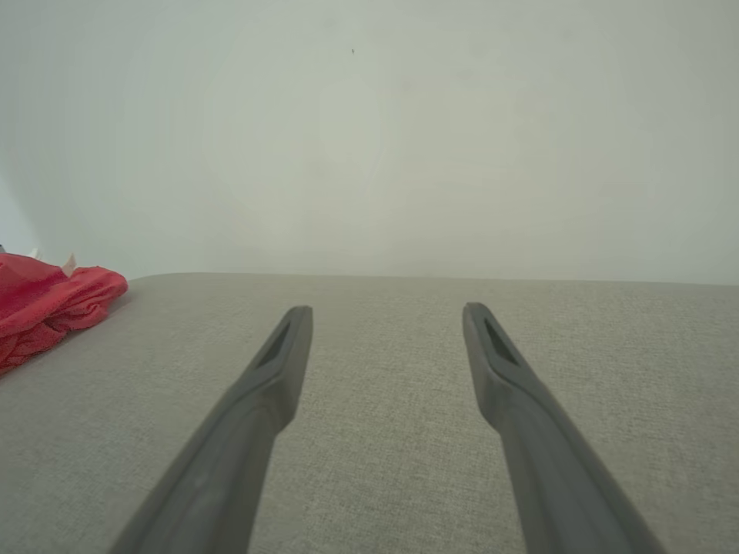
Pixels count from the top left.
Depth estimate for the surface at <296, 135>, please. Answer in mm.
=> 583 millimetres
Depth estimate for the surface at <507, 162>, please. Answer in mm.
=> 475 millimetres
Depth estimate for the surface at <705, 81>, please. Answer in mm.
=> 362 millimetres
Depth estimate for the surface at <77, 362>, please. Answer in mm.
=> 357 millimetres
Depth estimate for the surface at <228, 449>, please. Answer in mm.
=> 66 millimetres
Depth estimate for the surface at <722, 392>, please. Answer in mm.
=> 182 millimetres
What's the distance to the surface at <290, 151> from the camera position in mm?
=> 599 millimetres
